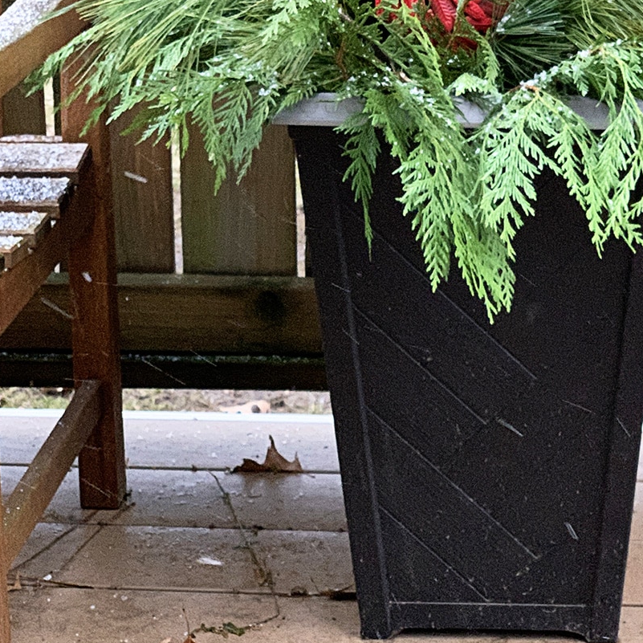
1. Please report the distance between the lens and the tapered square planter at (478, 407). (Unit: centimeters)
176.8 cm.
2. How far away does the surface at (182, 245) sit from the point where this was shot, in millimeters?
2240 mm.
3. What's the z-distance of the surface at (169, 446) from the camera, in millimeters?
2286 mm.
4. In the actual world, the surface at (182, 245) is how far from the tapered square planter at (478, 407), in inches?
24.0 in.
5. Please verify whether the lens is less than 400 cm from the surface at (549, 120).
Yes.
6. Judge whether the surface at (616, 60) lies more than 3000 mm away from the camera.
No.
